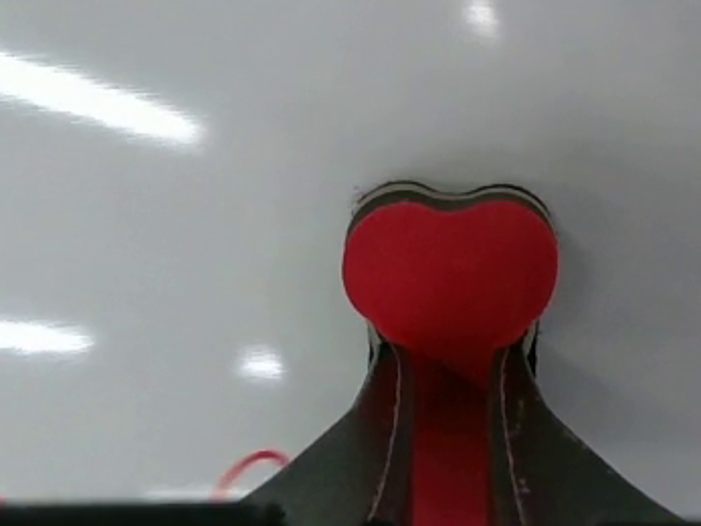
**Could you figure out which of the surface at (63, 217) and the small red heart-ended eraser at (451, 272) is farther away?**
the surface at (63, 217)

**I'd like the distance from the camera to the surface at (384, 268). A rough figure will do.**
14 centimeters

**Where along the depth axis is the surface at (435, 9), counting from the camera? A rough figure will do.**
15 centimeters

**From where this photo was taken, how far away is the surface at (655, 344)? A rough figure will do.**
16 centimeters

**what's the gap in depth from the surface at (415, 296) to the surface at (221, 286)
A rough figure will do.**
3 centimeters

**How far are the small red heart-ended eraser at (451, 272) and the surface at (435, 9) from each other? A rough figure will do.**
5 centimeters

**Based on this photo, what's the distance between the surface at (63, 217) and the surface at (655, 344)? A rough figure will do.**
12 centimeters

